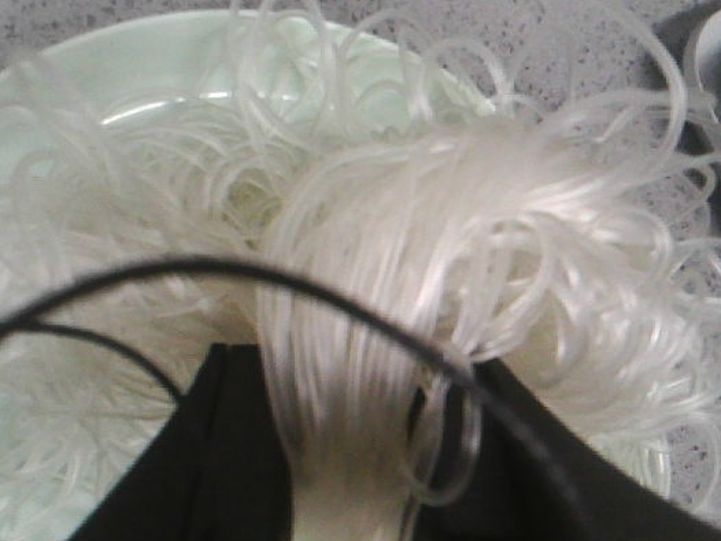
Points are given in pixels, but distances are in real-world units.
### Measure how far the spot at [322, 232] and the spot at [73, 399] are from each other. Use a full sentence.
Between the spot at [322, 232] and the spot at [73, 399], the distance is 6.9 cm.

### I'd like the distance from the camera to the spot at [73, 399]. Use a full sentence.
The camera's distance to the spot at [73, 399] comes out to 14.1 cm.

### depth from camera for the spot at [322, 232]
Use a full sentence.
The spot at [322, 232] has a depth from the camera of 11.1 cm.

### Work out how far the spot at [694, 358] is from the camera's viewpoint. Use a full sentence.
The distance between the lens and the spot at [694, 358] is 14.3 cm.

